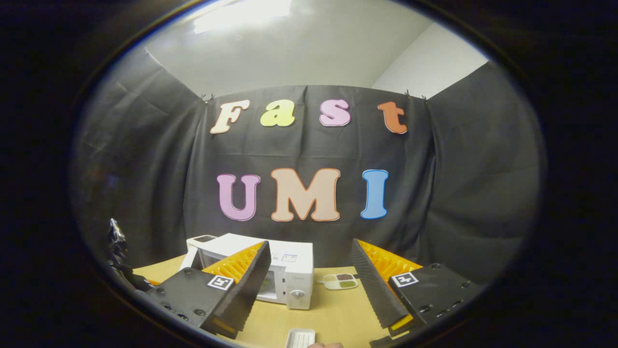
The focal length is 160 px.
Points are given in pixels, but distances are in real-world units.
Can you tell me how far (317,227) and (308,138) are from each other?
56.0cm

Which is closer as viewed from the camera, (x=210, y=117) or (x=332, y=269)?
(x=332, y=269)

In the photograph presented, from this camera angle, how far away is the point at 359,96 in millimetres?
895

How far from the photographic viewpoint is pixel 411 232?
0.760 metres

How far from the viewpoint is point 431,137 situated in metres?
0.784

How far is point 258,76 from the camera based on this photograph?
1.591 meters

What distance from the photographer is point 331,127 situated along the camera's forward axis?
0.860m

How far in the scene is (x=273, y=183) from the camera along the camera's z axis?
818mm

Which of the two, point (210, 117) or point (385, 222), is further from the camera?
point (210, 117)

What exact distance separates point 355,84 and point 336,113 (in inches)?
63.88

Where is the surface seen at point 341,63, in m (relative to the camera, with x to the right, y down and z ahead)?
(0.433, -1.726, 1.495)

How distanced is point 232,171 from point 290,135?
1.377 feet

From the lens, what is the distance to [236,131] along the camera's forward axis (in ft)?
2.855

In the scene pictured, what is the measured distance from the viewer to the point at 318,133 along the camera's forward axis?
857mm

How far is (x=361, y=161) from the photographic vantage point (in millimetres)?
824

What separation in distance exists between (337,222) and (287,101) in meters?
0.898

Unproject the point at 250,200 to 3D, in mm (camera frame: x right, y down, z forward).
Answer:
(-327, 147, 807)

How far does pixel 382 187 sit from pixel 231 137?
97.0 centimetres

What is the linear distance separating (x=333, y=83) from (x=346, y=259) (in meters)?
2.404

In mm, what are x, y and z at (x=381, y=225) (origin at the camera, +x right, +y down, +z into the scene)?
(410, 316, 774)
